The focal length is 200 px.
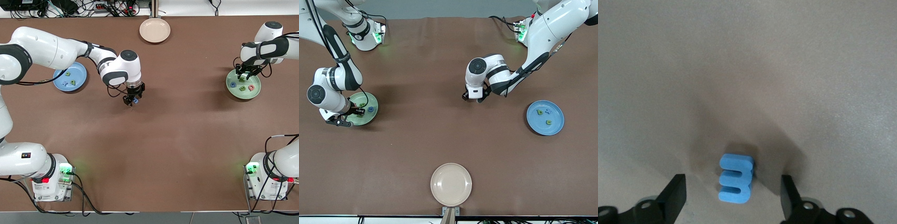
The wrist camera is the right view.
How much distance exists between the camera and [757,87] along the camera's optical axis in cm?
13.6

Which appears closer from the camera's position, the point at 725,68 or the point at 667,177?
the point at 725,68

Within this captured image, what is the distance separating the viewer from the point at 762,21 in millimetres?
126

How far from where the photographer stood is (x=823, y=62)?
0.128 metres

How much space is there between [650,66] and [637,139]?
0.190 feet

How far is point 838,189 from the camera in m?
0.146

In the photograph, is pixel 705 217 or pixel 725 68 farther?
pixel 705 217

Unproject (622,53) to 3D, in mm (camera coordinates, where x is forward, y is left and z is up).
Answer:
(141, 88, 41)

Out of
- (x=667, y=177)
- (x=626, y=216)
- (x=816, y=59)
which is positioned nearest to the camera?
(x=626, y=216)

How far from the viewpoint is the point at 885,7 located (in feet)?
0.385

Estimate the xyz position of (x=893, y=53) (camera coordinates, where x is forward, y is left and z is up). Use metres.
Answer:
(0.122, -0.088, 0.036)

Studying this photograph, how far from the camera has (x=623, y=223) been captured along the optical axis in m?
0.101

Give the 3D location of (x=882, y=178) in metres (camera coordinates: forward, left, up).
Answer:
(0.141, -0.094, -0.046)

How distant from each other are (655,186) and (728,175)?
0.067 metres

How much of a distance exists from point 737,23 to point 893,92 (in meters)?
0.107

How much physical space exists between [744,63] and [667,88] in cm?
5.8

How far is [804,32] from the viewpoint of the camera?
4.93 inches

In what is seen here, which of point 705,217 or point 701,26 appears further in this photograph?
point 705,217

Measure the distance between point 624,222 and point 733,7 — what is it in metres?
0.136

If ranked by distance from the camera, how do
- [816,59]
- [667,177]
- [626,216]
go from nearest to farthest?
[626,216]
[816,59]
[667,177]

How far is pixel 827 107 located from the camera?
0.134 meters

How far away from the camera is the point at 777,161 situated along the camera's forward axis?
147 mm

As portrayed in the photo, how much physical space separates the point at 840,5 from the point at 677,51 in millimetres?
106
